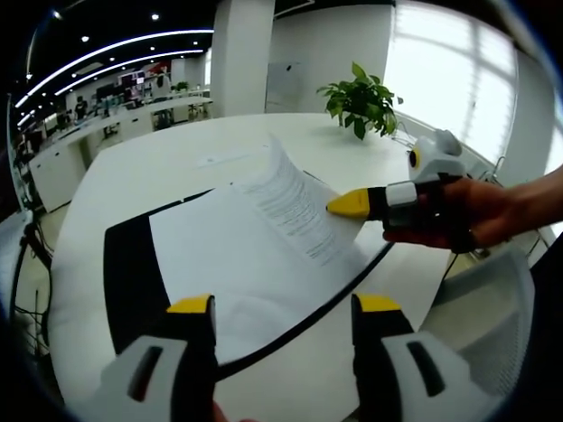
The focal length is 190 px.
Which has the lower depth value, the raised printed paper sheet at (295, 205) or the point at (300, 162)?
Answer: raised printed paper sheet at (295, 205)
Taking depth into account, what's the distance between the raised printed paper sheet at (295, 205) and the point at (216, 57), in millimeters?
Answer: 3062
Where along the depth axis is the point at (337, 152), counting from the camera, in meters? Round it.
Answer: 0.65
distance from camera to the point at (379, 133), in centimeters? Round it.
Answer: 113
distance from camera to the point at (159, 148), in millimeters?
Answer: 584
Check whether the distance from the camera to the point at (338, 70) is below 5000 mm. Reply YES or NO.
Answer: YES.
